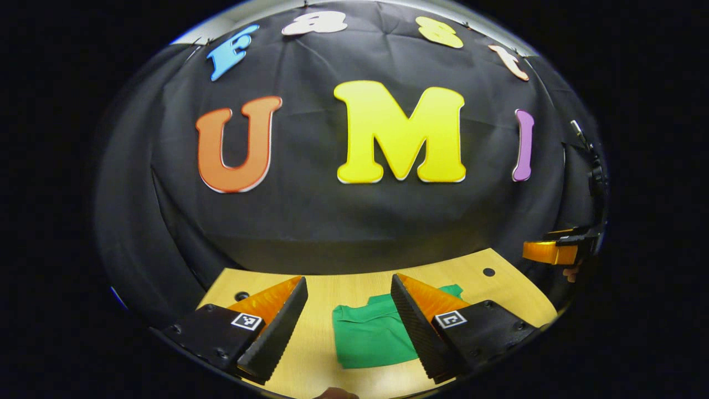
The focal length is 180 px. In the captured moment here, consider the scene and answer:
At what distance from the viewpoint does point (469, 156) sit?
0.39 metres

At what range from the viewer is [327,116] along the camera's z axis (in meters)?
0.37

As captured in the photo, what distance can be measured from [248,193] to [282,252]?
0.22m

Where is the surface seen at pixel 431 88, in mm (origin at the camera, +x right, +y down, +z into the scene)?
(202, -346, 334)

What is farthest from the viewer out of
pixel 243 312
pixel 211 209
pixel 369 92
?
pixel 211 209

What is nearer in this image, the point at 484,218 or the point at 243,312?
the point at 243,312

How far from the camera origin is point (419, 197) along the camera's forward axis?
42.8cm

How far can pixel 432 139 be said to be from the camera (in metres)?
0.38

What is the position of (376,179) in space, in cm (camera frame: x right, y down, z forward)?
(5.5, -6.8, 41.5)

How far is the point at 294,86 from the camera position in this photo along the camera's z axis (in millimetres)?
349

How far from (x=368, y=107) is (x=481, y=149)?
34.0cm

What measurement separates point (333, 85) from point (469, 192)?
48.9 centimetres

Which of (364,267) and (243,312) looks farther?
(364,267)

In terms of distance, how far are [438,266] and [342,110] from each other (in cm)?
61.0

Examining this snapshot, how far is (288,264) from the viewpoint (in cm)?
49.2

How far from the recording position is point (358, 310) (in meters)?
0.37

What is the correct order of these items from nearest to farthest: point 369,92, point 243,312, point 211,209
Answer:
point 243,312
point 369,92
point 211,209

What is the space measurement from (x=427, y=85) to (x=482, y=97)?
197mm

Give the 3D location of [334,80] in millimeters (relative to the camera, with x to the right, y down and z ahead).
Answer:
(-49, -358, 340)

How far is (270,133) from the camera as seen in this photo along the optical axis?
0.38 m

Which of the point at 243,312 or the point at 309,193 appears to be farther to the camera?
the point at 309,193

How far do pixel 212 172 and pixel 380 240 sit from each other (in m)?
0.54

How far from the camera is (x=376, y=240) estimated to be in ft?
1.53
